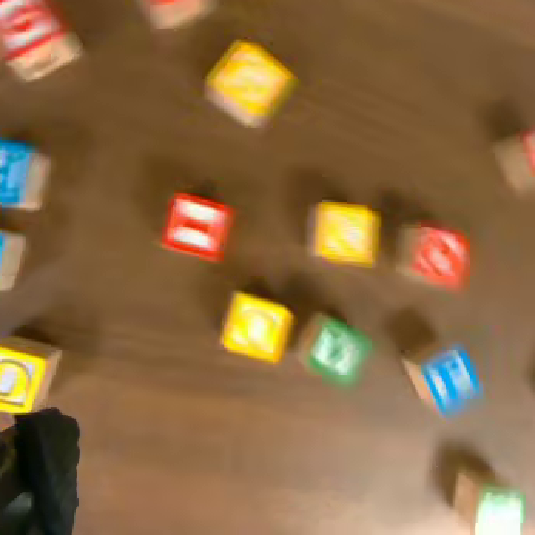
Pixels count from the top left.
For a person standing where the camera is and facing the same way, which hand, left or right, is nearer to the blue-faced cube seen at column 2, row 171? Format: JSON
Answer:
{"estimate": "left"}
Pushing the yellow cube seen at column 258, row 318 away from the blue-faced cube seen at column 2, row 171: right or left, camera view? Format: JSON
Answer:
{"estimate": "right"}
